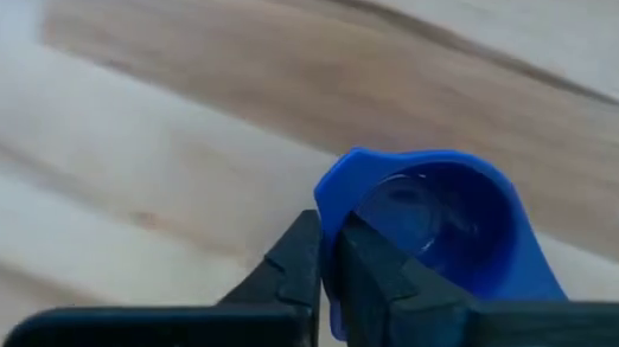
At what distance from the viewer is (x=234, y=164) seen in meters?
0.123

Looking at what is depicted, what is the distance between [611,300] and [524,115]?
0.078 meters

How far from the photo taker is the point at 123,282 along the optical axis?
144mm

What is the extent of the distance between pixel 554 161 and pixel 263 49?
0.093 metres

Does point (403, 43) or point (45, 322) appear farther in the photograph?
point (403, 43)

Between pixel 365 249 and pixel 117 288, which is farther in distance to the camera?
pixel 117 288

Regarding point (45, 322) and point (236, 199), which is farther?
point (236, 199)

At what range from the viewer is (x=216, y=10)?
4.12 inches

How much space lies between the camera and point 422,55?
108mm

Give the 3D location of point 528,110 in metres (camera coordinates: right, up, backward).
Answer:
(0.063, 0.018, -0.113)

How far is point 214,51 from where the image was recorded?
0.359 feet

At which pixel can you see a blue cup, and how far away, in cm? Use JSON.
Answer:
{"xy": [436, 230], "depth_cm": 12.3}

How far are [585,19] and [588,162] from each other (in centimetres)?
4.2

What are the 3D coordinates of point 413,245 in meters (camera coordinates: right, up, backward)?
(0.032, -0.023, -0.123)

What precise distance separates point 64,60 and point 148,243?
0.219ft

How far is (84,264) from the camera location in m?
0.142

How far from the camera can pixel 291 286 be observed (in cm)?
6.4

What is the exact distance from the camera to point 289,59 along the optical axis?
4.31 inches
